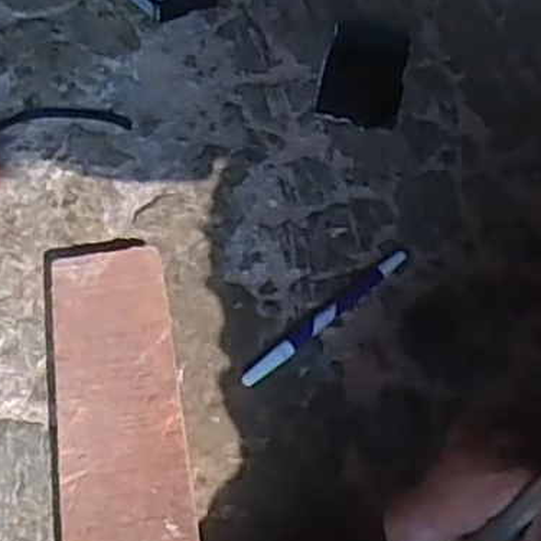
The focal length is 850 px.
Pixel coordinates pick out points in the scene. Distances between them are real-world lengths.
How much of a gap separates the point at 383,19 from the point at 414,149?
0.14 m

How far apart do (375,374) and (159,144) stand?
0.26 metres

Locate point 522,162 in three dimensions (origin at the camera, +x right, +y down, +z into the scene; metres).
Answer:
(0.189, -0.081, 0.638)

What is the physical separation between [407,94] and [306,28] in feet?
0.37

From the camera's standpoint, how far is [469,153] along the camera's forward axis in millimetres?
649

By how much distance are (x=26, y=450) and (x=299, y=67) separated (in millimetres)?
377

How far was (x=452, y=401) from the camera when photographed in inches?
21.01

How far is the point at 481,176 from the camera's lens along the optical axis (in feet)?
2.08

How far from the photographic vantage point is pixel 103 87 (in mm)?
691

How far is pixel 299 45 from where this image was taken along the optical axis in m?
0.71

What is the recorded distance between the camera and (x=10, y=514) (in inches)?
19.49

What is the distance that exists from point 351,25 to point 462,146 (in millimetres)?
157

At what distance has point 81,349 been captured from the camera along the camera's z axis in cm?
51.9

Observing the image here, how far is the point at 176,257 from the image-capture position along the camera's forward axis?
59.9 centimetres

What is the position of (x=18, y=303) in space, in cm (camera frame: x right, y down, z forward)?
(-17.5, 2.3, 58.5)

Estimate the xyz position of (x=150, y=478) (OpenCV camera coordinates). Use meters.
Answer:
(-0.067, 0.115, 0.472)

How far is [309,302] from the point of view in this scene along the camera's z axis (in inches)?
22.96

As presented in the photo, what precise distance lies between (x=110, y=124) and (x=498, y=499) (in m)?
0.45
